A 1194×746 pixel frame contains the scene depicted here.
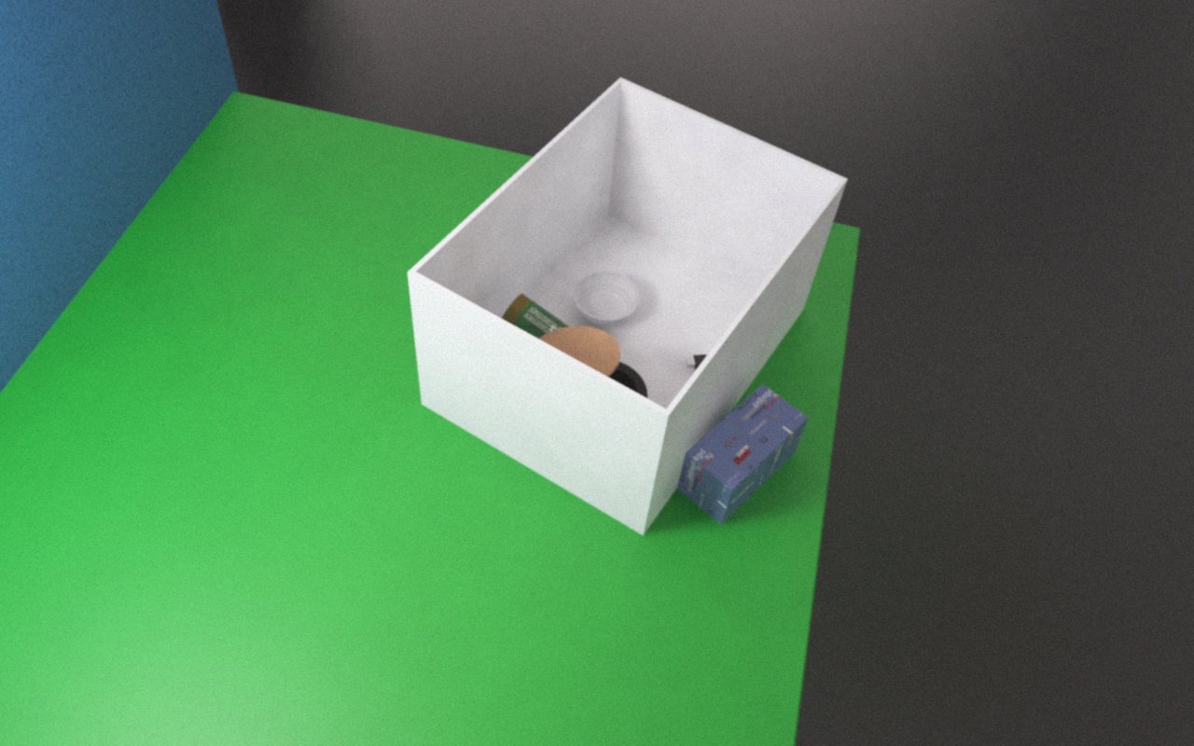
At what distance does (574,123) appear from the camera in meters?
1.187

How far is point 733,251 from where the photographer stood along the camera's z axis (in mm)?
1326

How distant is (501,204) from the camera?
1122 millimetres

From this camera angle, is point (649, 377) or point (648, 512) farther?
point (649, 377)

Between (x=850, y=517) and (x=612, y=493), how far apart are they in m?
0.957

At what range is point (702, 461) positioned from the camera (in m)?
1.091

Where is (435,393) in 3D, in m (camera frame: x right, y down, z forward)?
(-0.182, 0.024, 1.165)

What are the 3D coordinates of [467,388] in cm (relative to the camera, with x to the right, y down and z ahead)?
(-13.9, 1.7, 111.4)

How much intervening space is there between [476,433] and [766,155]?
18.13 inches

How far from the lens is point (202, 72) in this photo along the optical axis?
1428 mm

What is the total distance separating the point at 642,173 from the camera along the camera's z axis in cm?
132.6

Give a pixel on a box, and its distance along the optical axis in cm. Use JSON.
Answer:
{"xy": [741, 453], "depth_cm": 110.0}

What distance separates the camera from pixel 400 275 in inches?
52.01

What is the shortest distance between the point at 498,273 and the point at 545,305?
0.118 metres

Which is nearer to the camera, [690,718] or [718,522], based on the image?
[690,718]

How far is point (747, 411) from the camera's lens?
113.5cm

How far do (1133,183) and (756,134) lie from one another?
945 millimetres
